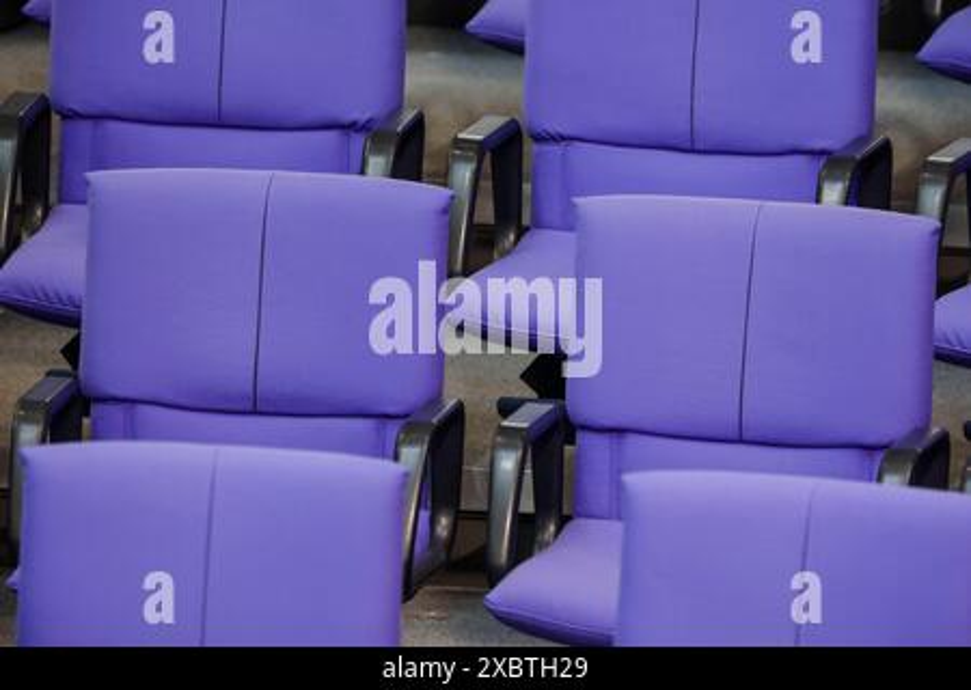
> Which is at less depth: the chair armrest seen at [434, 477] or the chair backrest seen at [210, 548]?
The chair backrest is the nearer one.
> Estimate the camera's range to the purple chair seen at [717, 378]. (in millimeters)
4863 mm, roughly.
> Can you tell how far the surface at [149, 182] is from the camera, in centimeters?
Roughly 493.8 cm from the viewpoint.
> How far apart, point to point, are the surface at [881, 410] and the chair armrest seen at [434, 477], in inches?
About 24.8 in apart.
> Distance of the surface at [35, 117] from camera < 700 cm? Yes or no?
Yes.
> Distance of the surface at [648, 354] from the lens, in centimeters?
The camera is 488.5 cm from the surface at [648, 354].
